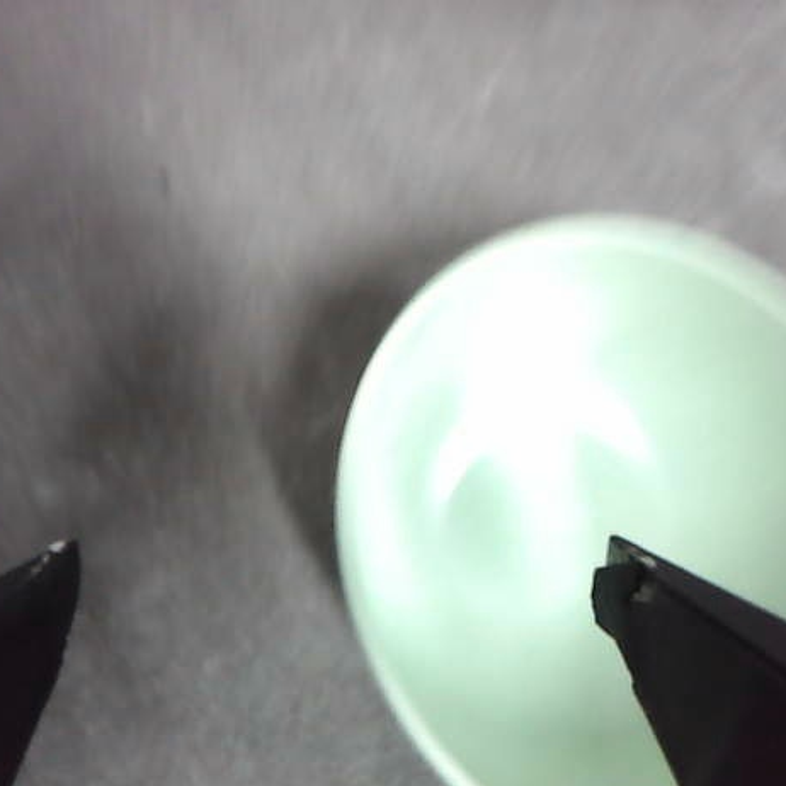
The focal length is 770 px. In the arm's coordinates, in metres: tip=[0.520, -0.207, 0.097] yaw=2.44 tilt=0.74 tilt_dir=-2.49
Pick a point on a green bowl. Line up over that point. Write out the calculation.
Green bowl: at (603, 512)
Going straight down, the gripper lands at: (283, 615)
Gap right in the picture ~ 0.097 m
Gap up in the picture ~ 0.032 m
Picture right, in the arm's axes = (cos(yaw), sin(yaw)) = (cos(2.44), sin(2.44)) = (-0.764, 0.645)
Picture up, in the arm's axes = (-sin(yaw), cos(yaw)) = (-0.645, -0.764)
Move = gap right * picture right + gap up * picture up = 0.097 * (-0.764, 0.645) + 0.032 * (-0.645, -0.764) = (-0.095, 0.038) m
Target = tip + move = (0.520, -0.207) + (-0.095, 0.038) = (0.425, -0.169) m
Distance to move = sqrt((-0.095)**2 + 0.038**2) = 0.102 m
Lined up to begin with (within 0.02 m)? 0.102 >= 0.02, so no
